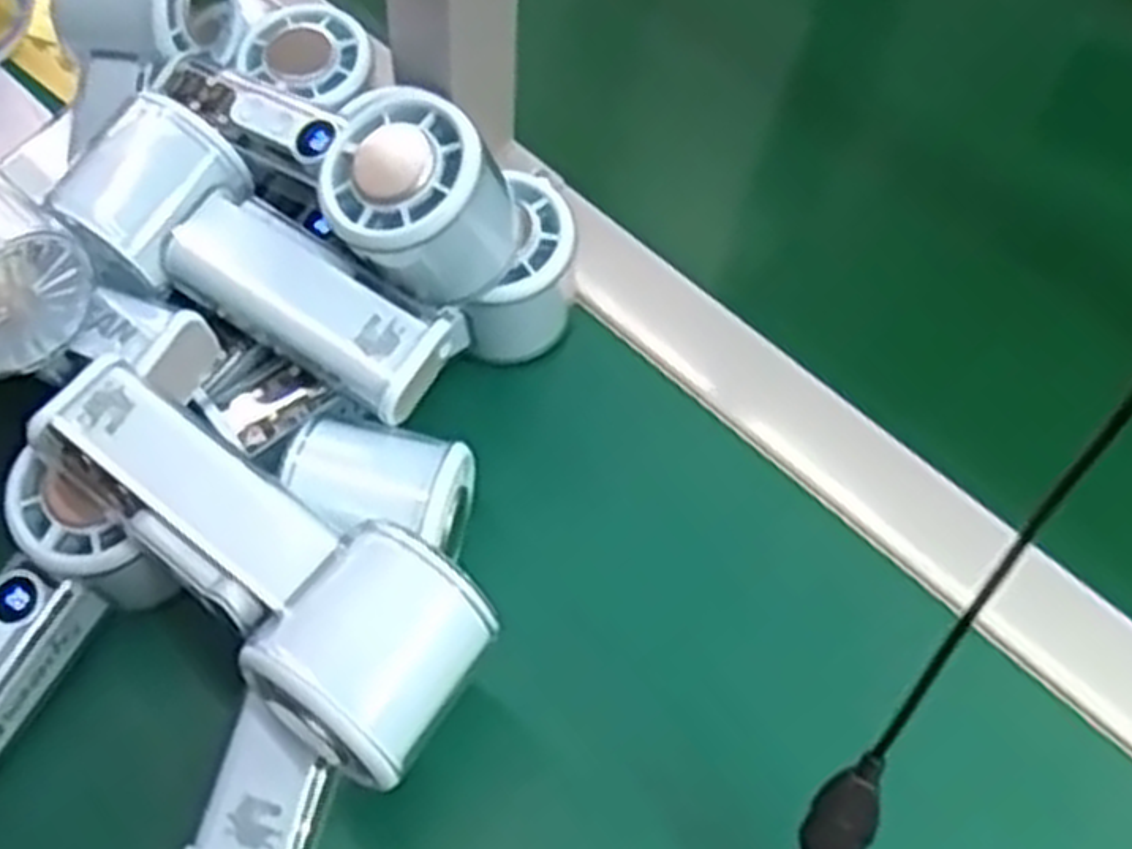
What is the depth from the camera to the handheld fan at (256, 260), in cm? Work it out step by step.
Opposite edges: (86, 152), (418, 403)
True size across the view ≈ 15.0 cm
Apparent size = √((418 − 86)² + (403 − 152)²) = 416 px
Focal length ≈ 1270 px
Distance = focal length × true size / apparent size = 1270 × 15.0 / 416 = 45.8 cm
